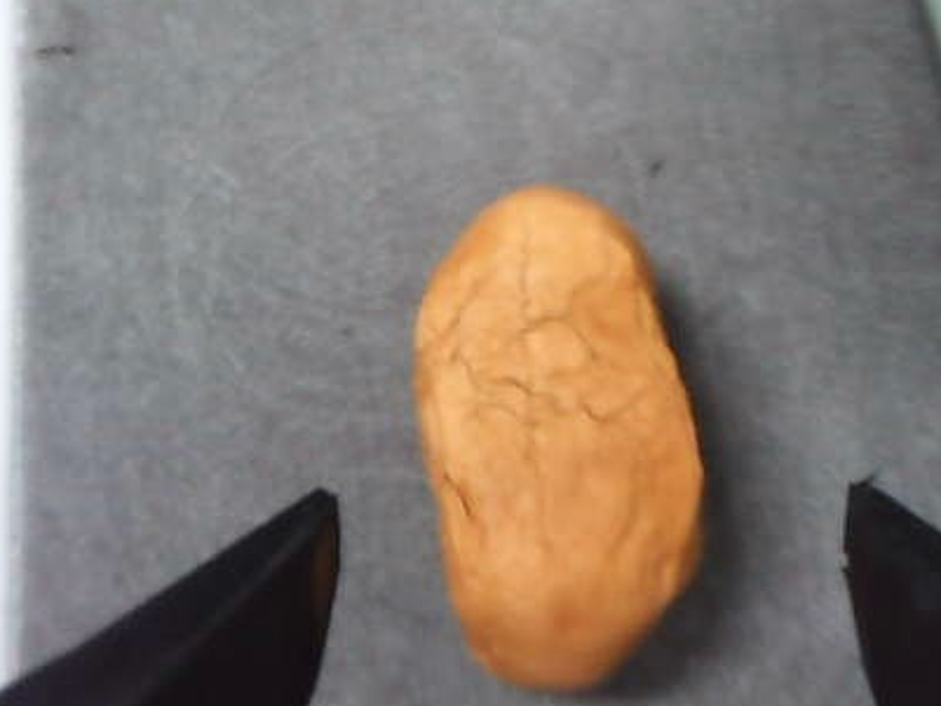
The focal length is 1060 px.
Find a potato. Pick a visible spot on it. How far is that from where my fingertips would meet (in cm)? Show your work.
Where the fingertips would meet: pixel (599, 522), depth ≈ 12.3 cm
Potato: pixel (559, 442), depth ≈ 18.3 cm
Forward = object depth - fingertip depth = 18.3 - 12.3 = 6.0 cm
Right of the fingertips ≈ -0.6 cm
Down from the fingertips ≈ 0.0 cm
Distance = √(forward² + right² + down²) = √(6.0² + (-0.6)² + 0.0²) = 6.0 cm
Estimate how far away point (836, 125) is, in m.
0.26
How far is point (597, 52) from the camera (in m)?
0.26
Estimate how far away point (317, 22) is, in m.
0.26
